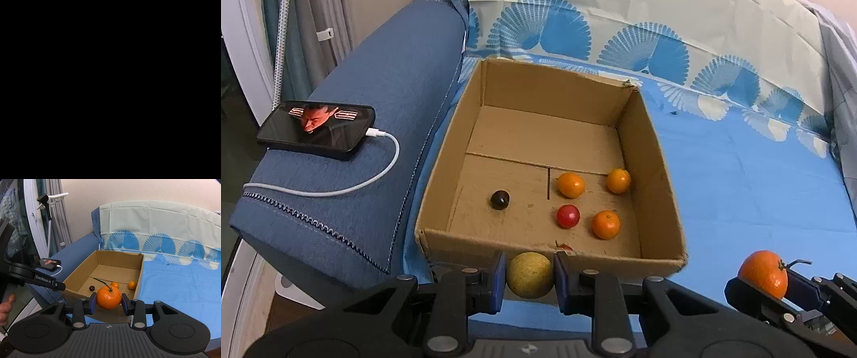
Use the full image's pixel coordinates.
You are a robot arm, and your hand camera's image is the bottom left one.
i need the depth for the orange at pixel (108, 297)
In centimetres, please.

12.3cm

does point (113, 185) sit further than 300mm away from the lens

yep

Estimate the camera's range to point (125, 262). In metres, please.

0.582m

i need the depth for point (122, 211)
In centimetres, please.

69.6cm

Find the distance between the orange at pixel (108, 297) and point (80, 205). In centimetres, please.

112.3cm

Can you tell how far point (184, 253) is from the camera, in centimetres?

65.5cm

